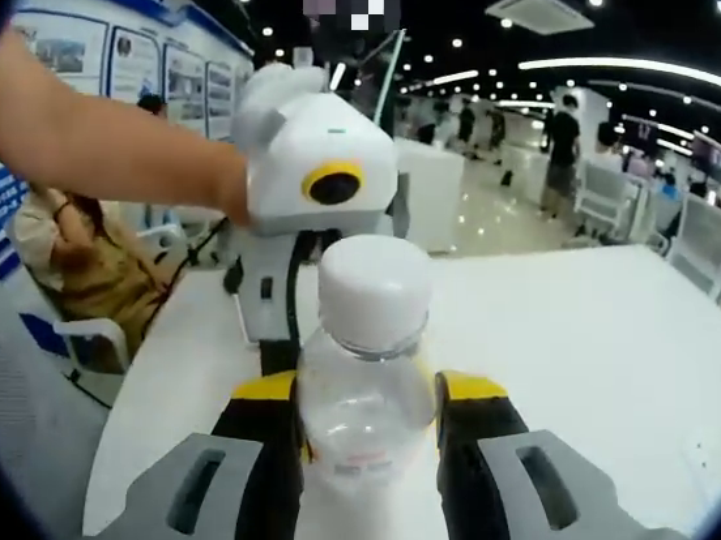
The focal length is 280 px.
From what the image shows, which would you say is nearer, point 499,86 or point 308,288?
point 308,288

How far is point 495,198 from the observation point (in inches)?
144.16

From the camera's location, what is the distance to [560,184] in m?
2.567

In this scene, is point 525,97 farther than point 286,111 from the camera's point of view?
Yes

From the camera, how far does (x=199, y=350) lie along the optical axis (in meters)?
0.259

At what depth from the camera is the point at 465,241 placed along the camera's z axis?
2388 mm

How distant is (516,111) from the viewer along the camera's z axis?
396.1 centimetres

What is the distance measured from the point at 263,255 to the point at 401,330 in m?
0.092

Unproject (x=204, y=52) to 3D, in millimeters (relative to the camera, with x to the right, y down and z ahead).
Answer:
(-1844, -2471, 2078)

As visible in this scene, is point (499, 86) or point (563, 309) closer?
point (563, 309)

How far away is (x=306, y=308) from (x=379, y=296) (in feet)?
0.908

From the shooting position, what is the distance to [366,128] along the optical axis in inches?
4.01

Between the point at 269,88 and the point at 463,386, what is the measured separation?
0.142 meters

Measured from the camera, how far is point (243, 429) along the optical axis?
68 mm

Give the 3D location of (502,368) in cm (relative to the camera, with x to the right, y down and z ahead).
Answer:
(14.4, 10.3, 24.6)

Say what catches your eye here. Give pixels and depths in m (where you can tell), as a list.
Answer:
- white table (597, 338): 0.260 m
- seated person (82, 260)

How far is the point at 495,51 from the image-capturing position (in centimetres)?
318.7

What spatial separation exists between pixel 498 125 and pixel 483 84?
87.0cm
